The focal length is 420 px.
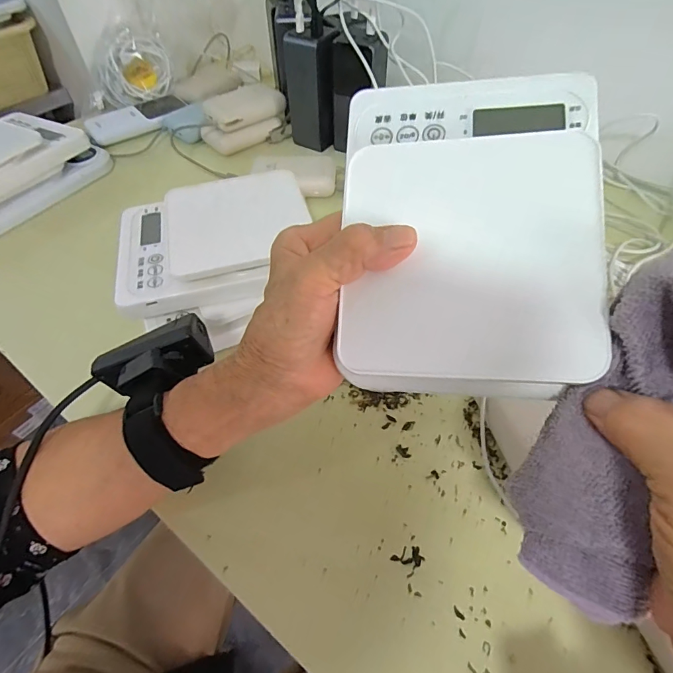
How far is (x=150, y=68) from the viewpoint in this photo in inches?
25.71

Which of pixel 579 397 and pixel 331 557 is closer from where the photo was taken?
pixel 579 397

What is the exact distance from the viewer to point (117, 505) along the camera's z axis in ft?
0.846

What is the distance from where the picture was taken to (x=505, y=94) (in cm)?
23.2

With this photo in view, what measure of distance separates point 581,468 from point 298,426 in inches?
7.71

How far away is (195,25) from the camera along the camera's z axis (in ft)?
2.251

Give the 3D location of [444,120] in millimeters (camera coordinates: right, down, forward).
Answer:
(62, -123, 237)

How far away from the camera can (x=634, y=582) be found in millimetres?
172

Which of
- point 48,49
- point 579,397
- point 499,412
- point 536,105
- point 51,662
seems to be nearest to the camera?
point 579,397

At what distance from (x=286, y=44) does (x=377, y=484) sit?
50.1 cm

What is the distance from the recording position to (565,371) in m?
0.188

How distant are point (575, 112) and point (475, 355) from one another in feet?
0.478

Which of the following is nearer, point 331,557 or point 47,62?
point 331,557

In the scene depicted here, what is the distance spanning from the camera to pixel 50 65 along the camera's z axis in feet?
2.295

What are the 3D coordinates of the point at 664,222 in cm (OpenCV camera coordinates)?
(37.1, -12.8, 46.9)

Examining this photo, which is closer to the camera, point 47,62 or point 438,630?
point 438,630

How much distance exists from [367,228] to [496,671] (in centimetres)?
24.9

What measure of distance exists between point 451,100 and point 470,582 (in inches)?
11.27

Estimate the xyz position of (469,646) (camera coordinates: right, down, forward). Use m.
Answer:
(0.076, 0.175, 0.235)

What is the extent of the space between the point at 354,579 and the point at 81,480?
177 millimetres

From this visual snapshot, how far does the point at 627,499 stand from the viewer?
6.63 inches

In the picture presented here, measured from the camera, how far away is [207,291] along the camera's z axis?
0.347m

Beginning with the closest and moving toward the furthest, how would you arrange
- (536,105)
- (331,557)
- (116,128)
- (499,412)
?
(536,105) < (331,557) < (499,412) < (116,128)
